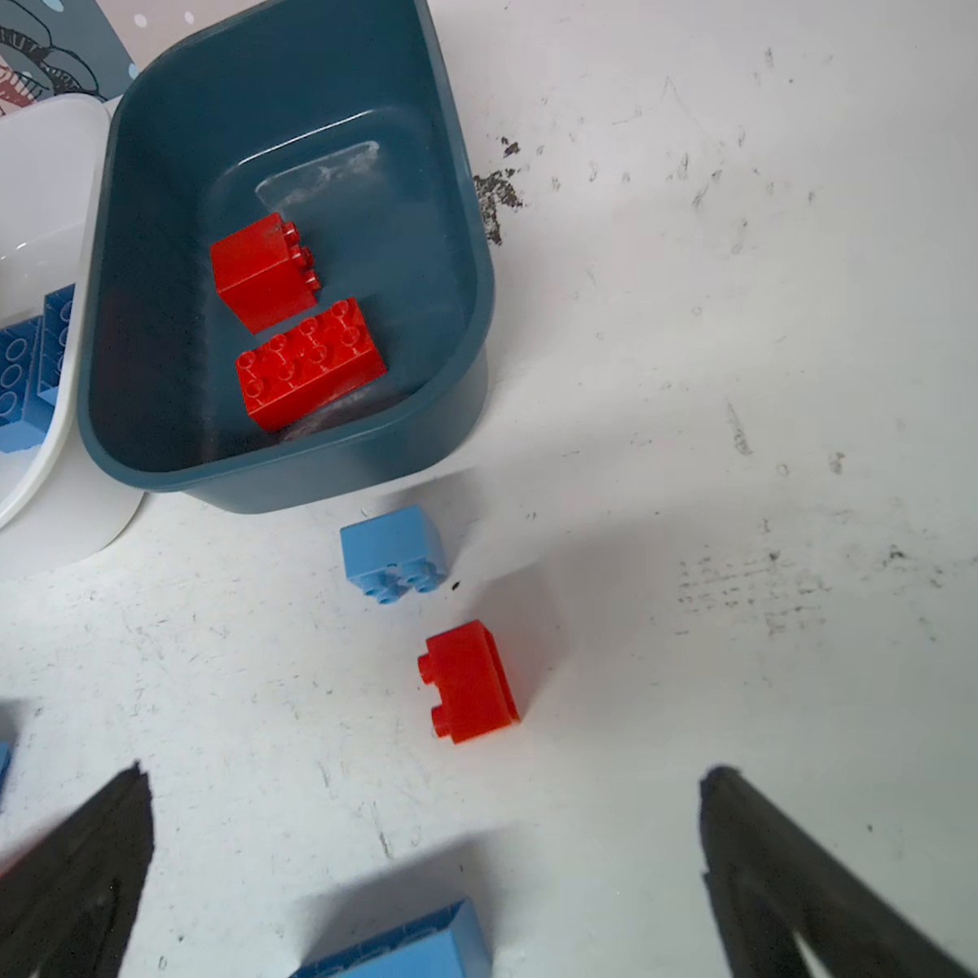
> Along the horizontal axis, is the dark teal plastic tub seen at [291, 113] to the left of the gripper?
(A) No (B) Yes
(B)
> Relative to where the red lego seen at [312, 364] is in the frame, is the dark teal plastic tub seen at [291, 113] up or down?
(A) up (B) down
(A)
> In the photo, do the fingertips sit to the right or to the left of the red lego seen at [312, 364]?
(A) left (B) right
(B)
> Does moving the gripper forward 800 mm result in the fingertips stopping short of the dark teal plastic tub seen at [291, 113]?
(A) Yes (B) No
(B)
